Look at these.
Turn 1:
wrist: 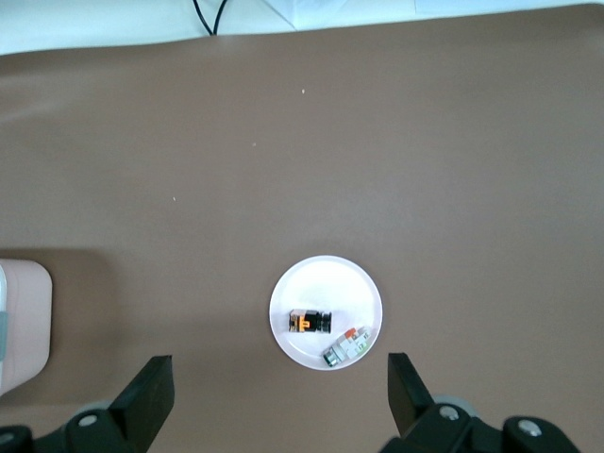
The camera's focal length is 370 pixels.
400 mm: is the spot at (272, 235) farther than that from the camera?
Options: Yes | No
Yes
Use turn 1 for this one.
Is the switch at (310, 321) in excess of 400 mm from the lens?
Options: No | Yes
Yes
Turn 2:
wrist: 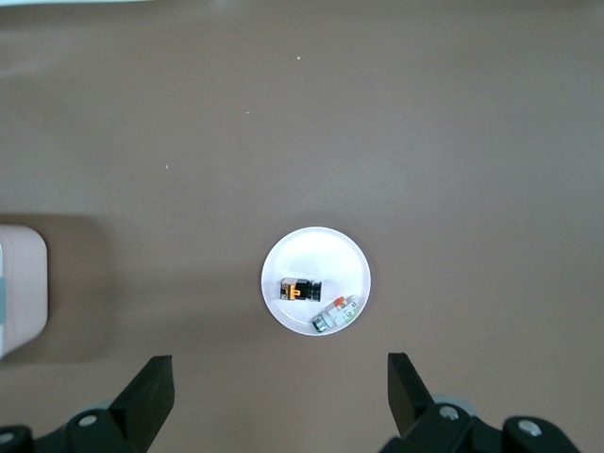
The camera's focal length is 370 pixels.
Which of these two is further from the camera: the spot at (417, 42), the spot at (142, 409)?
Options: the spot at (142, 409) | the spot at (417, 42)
the spot at (417, 42)
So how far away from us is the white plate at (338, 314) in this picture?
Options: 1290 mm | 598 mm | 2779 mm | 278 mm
598 mm
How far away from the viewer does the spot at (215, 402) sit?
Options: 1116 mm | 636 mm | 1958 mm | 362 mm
636 mm
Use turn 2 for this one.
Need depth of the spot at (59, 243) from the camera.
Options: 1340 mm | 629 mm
629 mm
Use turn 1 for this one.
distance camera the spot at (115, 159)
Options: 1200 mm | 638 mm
638 mm
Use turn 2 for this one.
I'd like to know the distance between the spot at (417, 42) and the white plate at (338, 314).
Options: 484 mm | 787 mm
484 mm
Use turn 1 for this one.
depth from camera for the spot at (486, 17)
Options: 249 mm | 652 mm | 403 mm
652 mm
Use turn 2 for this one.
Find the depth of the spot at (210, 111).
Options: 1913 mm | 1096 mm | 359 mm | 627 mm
627 mm
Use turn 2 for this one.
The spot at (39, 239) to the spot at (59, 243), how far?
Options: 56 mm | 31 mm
31 mm
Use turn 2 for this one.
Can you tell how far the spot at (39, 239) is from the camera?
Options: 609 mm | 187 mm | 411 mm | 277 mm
609 mm
